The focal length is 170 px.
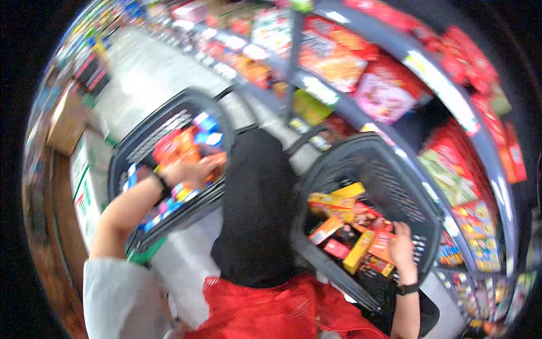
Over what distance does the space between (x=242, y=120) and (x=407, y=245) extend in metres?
0.540

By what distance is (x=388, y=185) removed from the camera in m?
0.512

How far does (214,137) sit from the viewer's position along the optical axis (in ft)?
1.536

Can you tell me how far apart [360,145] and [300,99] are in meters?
0.365

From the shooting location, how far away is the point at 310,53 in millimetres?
414

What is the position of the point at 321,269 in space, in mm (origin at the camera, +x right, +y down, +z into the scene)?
(75, 196, 347)

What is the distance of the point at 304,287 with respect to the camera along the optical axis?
0.317m

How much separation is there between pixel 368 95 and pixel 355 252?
476mm

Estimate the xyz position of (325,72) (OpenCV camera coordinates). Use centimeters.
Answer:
(11.6, -33.5, 44.8)

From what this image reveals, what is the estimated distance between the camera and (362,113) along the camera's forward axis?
0.445 metres

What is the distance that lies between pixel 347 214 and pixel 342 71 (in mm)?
464

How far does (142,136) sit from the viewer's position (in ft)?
1.412

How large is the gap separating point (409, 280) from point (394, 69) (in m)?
0.512

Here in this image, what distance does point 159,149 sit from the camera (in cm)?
49.0

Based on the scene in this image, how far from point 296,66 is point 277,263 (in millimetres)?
582

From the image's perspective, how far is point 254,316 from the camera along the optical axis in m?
0.230

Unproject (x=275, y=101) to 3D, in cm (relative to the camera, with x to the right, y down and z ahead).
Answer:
(-5.8, -40.8, 82.0)

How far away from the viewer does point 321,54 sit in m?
0.395
